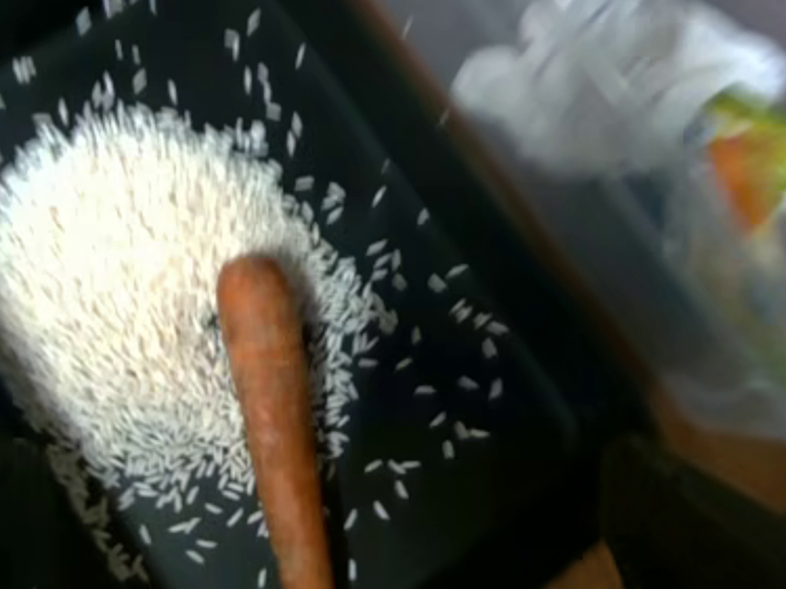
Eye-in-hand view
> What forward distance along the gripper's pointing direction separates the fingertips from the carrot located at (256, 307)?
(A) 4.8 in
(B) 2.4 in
(A)
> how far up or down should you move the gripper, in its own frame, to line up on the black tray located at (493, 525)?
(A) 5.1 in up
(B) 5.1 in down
(B)
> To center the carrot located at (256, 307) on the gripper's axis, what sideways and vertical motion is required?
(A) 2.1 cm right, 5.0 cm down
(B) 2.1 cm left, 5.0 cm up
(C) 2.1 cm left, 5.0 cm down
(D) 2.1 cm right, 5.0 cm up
(C)
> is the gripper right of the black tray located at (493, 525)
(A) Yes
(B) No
(B)
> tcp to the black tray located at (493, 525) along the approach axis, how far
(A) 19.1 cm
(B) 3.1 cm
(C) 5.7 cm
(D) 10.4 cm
(D)
